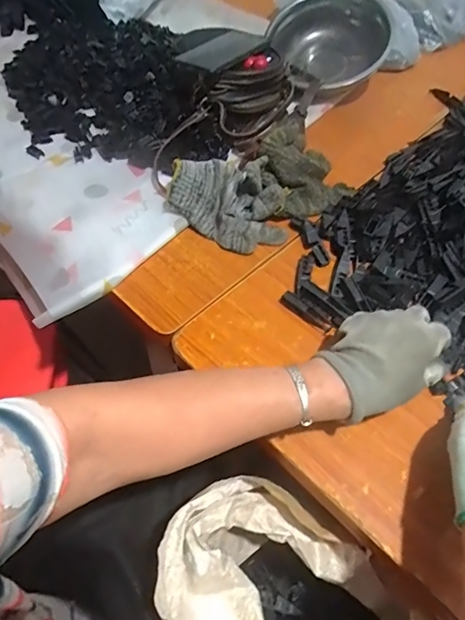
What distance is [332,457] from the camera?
0.423 metres

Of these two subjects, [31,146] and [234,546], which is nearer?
[234,546]

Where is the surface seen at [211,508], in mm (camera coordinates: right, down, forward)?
(-22, 199, 450)

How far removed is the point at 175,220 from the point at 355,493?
0.373 meters

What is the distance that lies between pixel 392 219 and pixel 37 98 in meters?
0.569

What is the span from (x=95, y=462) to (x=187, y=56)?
588 mm

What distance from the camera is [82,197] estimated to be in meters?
0.595

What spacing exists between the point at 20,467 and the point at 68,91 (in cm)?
65.1

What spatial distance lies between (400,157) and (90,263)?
1.520 feet

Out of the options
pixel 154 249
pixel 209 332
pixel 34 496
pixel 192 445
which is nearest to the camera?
pixel 34 496

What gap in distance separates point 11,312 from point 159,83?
17.39 inches

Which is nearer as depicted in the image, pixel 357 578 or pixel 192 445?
pixel 192 445

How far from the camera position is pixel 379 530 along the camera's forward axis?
1.275ft

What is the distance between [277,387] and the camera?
14.43 inches

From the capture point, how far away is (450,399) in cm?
45.7

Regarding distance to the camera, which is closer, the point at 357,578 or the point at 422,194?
the point at 357,578

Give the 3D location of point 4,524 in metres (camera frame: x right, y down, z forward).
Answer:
(-0.117, 0.110, 0.230)

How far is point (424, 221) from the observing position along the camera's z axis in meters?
0.567

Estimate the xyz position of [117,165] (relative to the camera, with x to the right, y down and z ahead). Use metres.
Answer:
(-0.163, -0.205, 0.639)

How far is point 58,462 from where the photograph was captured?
0.886ft

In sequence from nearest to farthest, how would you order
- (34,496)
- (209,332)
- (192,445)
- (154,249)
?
1. (34,496)
2. (192,445)
3. (209,332)
4. (154,249)

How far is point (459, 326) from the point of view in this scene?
494 mm

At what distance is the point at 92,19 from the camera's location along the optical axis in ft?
2.596
